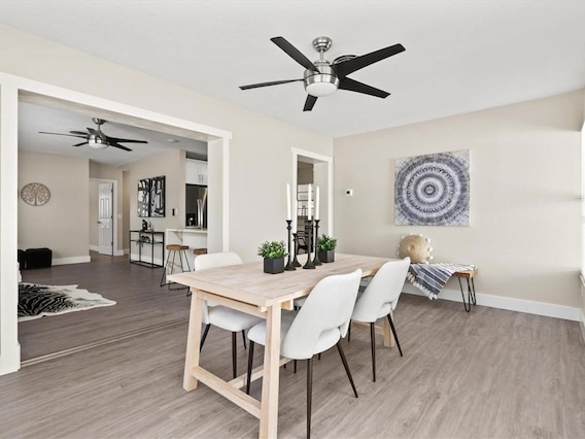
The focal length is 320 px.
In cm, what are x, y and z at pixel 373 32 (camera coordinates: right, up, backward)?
(59, 138, -240)

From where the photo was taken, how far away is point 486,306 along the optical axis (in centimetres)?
413

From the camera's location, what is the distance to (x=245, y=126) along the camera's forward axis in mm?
4106

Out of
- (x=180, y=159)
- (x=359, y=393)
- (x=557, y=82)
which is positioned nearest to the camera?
(x=359, y=393)

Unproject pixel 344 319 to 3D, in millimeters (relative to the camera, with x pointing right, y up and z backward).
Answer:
(302, -583, -1892)

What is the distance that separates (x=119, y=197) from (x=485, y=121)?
342 inches

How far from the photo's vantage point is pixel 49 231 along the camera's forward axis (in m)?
7.20

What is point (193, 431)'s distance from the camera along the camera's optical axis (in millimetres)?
1685

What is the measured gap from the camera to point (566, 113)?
142 inches

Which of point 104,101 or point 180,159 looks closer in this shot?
point 104,101

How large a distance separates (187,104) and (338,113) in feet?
6.32

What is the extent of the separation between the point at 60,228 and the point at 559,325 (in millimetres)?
9033

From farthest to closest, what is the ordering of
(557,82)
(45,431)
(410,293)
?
1. (410,293)
2. (557,82)
3. (45,431)

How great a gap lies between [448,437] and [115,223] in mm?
9099

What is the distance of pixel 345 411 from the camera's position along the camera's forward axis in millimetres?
1882

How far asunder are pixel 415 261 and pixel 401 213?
2.54 ft

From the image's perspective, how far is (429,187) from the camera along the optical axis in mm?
4572

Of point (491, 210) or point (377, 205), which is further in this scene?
point (377, 205)

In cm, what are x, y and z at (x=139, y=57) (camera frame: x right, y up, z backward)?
(-131, 139, -277)

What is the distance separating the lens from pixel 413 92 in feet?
11.6

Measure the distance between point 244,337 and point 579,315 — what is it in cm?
355

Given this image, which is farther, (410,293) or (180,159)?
(180,159)

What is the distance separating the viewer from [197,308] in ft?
6.90
